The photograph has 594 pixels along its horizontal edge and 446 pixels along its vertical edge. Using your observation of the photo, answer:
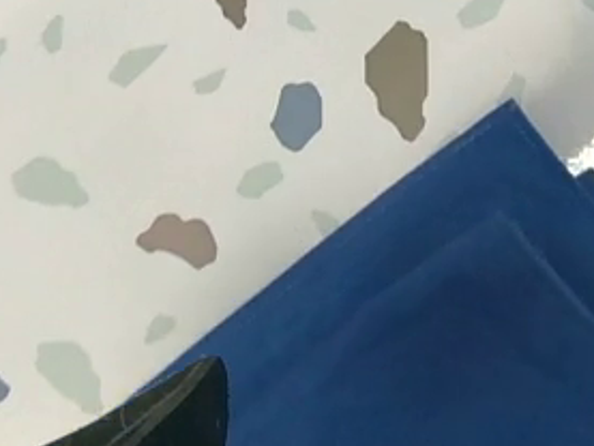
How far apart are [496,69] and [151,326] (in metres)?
0.102

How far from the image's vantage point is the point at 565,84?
0.187m

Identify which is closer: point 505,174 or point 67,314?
point 505,174

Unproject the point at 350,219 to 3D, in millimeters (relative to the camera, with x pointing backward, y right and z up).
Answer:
(-198, 13, 1)

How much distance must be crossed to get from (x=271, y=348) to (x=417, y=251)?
1.63 inches

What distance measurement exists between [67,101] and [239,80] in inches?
1.67

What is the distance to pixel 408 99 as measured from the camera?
195 millimetres

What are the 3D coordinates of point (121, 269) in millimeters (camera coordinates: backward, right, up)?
(-211, -41, -11)

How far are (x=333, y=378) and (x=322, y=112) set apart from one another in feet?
0.204

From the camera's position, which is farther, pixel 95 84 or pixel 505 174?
pixel 95 84

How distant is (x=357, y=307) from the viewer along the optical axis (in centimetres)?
19.7

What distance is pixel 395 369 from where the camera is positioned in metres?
0.194

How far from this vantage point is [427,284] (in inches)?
7.58

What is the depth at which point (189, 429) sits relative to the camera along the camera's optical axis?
5.05 inches

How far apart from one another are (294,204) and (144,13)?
58mm

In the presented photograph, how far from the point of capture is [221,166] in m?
0.205

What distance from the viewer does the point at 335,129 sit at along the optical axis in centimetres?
19.9

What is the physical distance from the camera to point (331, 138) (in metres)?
0.199

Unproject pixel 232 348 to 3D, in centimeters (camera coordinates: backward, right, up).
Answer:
(-20.4, -1.5, -3.0)

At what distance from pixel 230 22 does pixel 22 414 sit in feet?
0.355

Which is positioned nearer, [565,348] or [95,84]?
[565,348]
